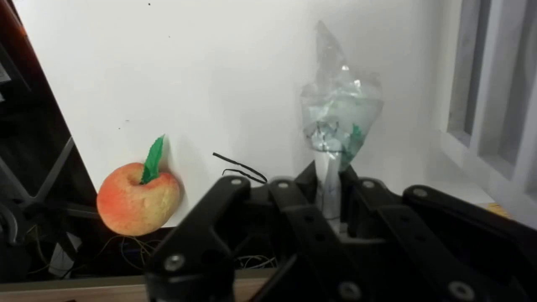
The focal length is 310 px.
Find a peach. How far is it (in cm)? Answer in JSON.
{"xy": [136, 203], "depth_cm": 29.6}
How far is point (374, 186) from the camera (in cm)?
12.6
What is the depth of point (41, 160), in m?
1.203
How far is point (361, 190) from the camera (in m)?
0.124
